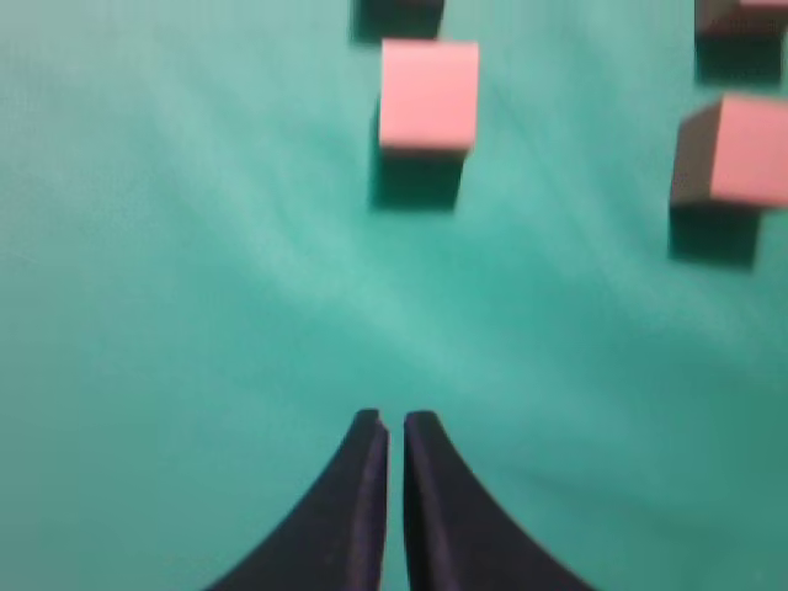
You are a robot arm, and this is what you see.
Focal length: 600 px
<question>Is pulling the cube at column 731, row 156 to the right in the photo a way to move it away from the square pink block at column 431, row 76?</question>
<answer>yes</answer>
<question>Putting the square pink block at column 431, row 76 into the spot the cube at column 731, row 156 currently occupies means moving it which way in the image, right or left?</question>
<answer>right</answer>
